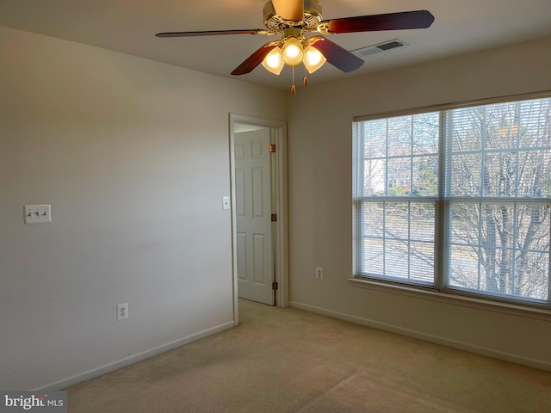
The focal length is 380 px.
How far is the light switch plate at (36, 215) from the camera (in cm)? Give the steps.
Edges: (23, 213), (51, 213)
True size ~ 17.6 cm
Size in pixels = 51 - 23 = 28 px
Depth = focal length * true size / size in pixels = 380 * 17.6 / 28 = 238.9 cm
